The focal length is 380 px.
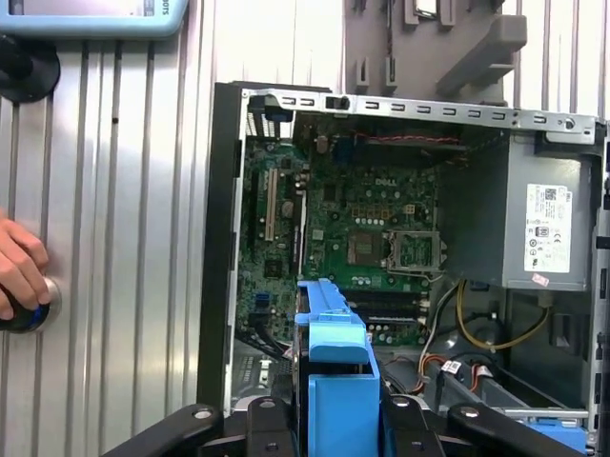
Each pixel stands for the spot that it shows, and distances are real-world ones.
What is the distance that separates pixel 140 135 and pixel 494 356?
52.4 cm

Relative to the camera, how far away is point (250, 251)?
45.8 cm

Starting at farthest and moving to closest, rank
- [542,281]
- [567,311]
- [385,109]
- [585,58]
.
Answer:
[585,58]
[567,311]
[542,281]
[385,109]

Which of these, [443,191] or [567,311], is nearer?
[567,311]

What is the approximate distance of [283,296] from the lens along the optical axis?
46.1 centimetres

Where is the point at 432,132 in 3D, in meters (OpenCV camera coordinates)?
(0.113, -0.088, 0.330)

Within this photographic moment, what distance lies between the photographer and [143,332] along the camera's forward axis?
47.0cm

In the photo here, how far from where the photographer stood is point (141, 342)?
47.0cm

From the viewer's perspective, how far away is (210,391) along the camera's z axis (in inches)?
11.81

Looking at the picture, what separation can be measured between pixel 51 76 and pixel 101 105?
6.7 cm

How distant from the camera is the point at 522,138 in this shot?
1.096 feet

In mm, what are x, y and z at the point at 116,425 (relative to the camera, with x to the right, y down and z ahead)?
(-232, 240, 466)

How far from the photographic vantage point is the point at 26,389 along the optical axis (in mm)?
459

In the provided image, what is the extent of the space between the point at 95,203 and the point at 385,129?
0.362 meters

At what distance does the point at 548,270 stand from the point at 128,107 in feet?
1.636

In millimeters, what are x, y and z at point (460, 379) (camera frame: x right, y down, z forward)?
(166, 154, 394)

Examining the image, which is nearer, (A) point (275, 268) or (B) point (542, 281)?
(B) point (542, 281)

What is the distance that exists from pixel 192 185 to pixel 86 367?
0.859 feet

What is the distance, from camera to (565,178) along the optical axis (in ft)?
1.104

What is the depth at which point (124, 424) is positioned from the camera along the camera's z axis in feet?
1.531

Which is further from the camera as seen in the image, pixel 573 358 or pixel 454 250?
pixel 454 250

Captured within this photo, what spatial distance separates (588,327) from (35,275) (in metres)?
0.560

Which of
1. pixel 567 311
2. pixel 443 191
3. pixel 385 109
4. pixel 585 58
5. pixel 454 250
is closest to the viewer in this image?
pixel 385 109
